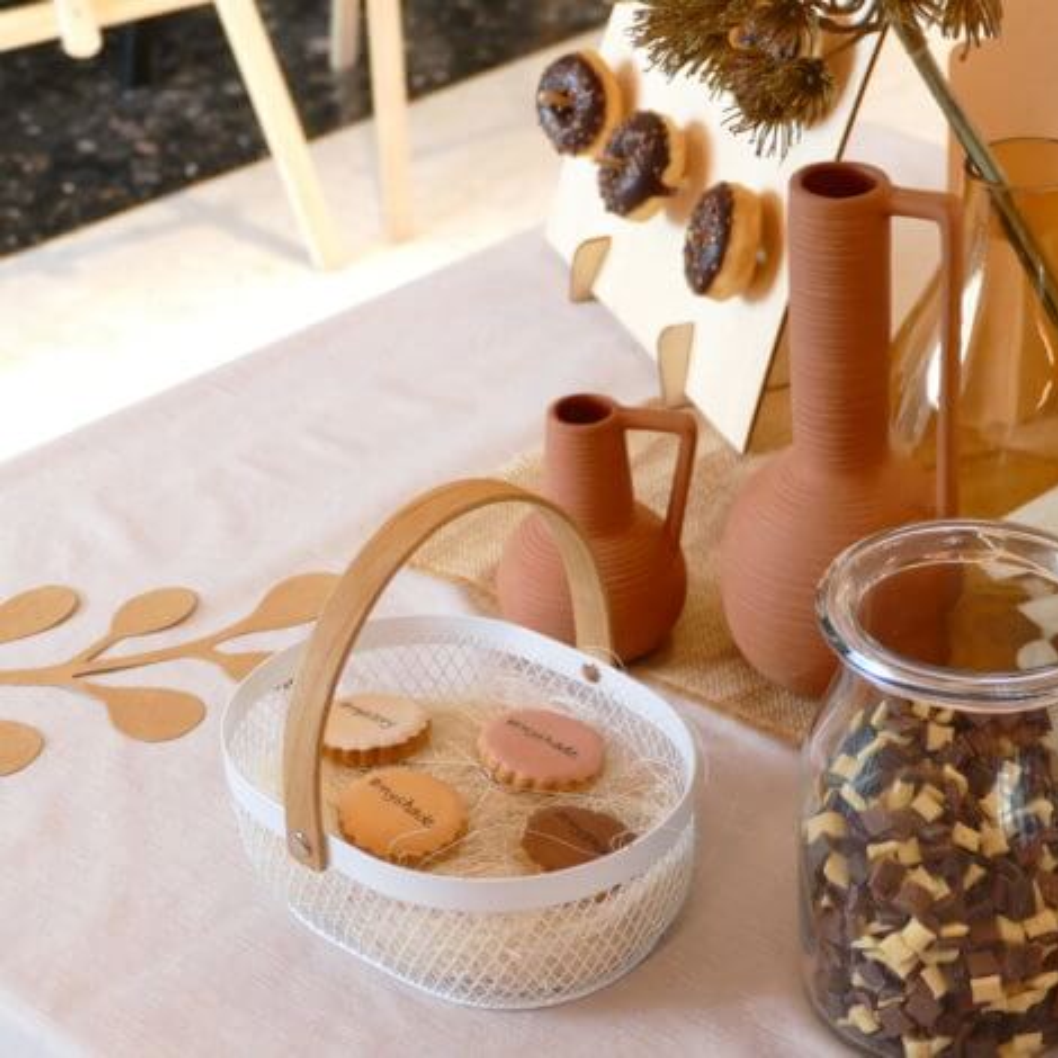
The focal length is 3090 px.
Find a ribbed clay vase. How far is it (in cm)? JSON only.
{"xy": [831, 419], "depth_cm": 157.5}
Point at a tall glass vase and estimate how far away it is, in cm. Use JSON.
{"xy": [1023, 338], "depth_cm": 165.2}
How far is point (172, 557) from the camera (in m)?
1.780
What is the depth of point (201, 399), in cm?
194.0
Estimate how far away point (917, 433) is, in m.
1.675
